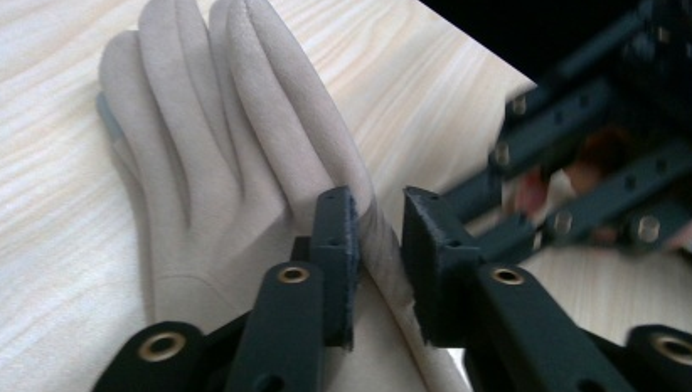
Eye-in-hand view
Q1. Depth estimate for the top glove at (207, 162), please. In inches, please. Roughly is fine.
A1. It's roughly 5 inches from the lens.

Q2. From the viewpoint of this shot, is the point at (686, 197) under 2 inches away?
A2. Nope

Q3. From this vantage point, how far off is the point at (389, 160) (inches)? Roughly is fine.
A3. The point at (389, 160) sits about 8 inches away.

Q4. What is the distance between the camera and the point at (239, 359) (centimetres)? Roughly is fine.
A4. 5 centimetres from the camera.

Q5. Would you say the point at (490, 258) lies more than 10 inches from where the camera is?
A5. Nope

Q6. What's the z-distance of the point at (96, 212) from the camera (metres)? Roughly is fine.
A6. Roughly 0.13 metres from the viewpoint.

